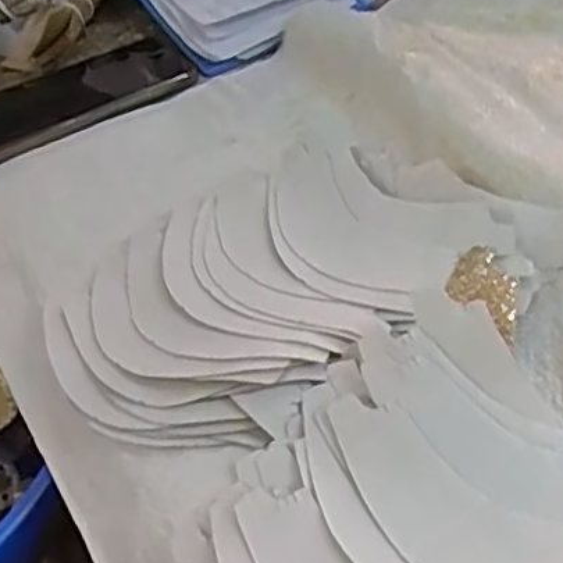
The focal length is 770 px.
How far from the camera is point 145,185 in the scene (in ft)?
1.44

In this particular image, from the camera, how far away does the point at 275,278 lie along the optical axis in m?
0.35

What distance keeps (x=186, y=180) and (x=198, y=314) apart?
11.9 cm

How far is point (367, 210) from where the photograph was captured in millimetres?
370

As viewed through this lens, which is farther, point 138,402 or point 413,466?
point 138,402

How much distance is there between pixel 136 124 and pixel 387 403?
0.930 feet

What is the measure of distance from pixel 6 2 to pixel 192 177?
310 millimetres

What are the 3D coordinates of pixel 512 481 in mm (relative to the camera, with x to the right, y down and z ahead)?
(80, 69, 273)

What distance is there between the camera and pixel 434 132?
41.4cm

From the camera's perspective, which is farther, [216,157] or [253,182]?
[216,157]

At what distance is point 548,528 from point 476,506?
24mm

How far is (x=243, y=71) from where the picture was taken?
538mm

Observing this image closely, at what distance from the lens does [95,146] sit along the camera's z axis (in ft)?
1.58

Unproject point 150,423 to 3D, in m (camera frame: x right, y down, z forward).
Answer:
(-0.054, 0.059, 0.324)

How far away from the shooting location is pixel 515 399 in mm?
283

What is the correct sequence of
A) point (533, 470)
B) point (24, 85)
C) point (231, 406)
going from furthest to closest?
point (24, 85) > point (231, 406) > point (533, 470)

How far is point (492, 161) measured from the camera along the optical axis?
386 millimetres

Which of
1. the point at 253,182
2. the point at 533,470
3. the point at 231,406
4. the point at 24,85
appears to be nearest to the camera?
the point at 533,470

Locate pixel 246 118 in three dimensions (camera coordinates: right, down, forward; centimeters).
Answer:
(-2.2, -10.2, 48.2)

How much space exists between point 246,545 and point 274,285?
0.374 ft

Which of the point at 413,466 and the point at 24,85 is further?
the point at 24,85

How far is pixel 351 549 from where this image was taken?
26.3 centimetres

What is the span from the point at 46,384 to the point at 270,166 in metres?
0.16
